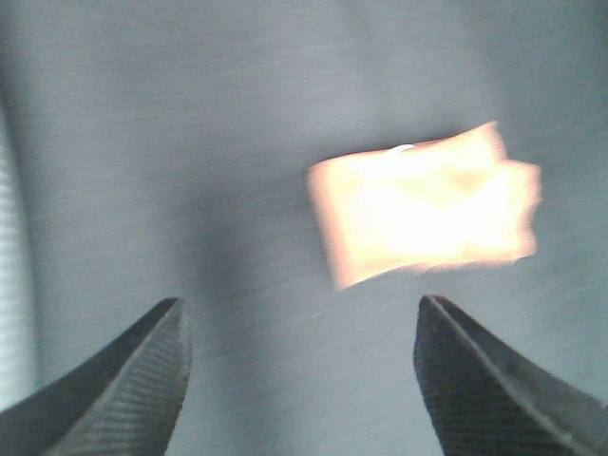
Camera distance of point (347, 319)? 15.8 in
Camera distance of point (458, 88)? 17.4 in
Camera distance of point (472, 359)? 3.5 in
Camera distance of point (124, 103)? 15.2 in
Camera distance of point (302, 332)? 15.5 in
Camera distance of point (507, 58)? 17.9 in
